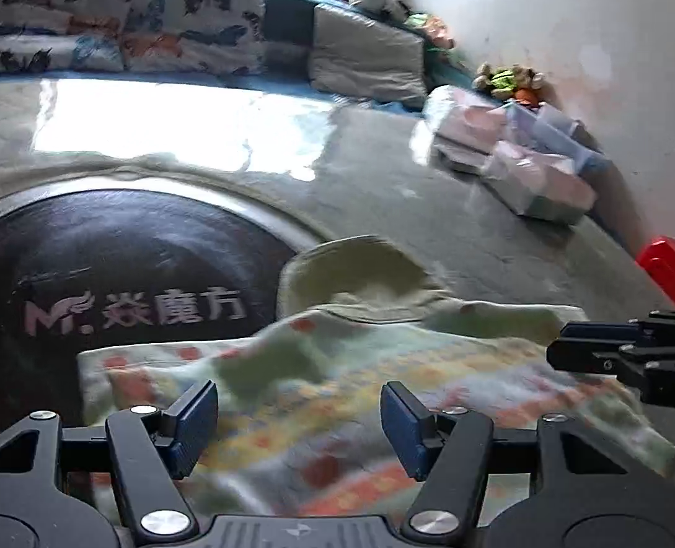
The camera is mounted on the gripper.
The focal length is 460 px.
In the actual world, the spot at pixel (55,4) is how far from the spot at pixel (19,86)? About 133.9 centimeters.
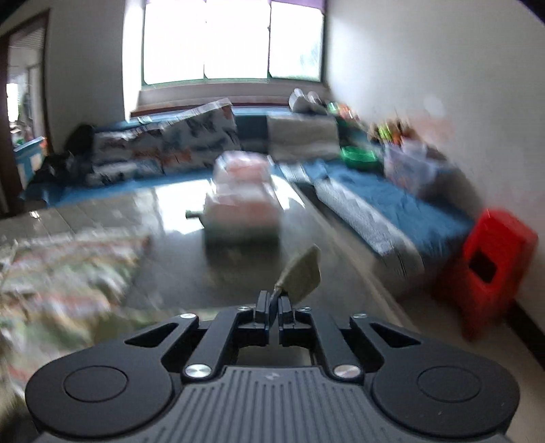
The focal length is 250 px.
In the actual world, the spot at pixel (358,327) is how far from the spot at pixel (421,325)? About 119.7 centimeters.
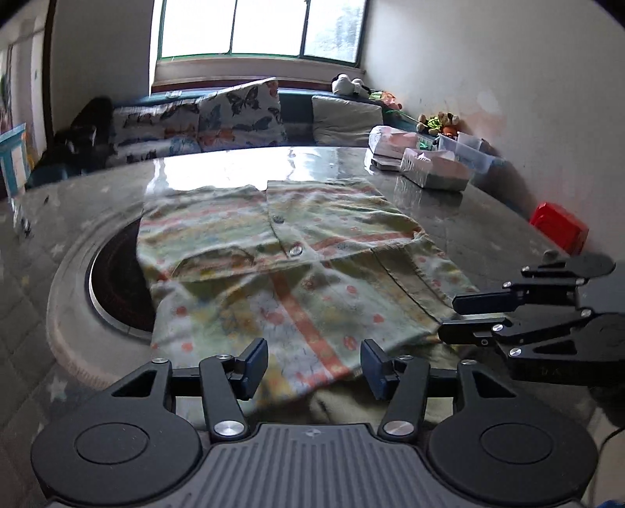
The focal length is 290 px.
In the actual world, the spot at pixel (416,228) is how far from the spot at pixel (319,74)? About 282.3 centimeters.
